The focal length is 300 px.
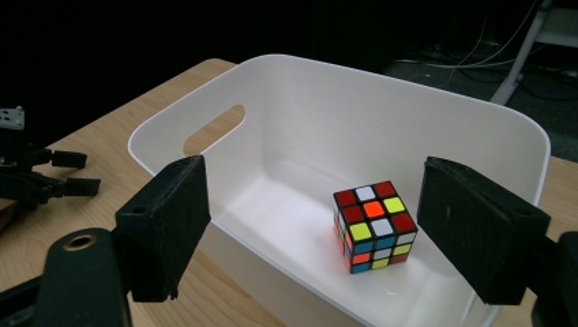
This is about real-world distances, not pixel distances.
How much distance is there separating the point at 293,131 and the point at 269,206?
3.73 inches

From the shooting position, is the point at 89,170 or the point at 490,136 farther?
the point at 89,170

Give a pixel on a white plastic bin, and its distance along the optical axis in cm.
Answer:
(286,87), 32.8 cm

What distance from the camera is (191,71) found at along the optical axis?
65.3cm

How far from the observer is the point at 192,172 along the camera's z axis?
0.09 meters

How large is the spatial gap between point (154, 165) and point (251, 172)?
13.5cm

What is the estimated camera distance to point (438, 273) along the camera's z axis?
270 mm

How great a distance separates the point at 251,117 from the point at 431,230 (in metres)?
0.27

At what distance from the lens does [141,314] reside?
0.919 feet

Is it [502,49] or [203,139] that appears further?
[502,49]

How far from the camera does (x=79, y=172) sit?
450 millimetres

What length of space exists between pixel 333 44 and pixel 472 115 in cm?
132.9

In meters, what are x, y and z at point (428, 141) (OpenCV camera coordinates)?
(0.122, -0.019, 0.256)

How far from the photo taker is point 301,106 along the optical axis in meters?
0.33

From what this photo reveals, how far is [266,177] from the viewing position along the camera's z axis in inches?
14.94

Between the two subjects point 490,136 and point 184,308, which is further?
point 184,308

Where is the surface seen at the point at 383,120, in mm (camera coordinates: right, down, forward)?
(89, -40, 275)

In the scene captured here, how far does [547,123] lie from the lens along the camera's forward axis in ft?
4.37
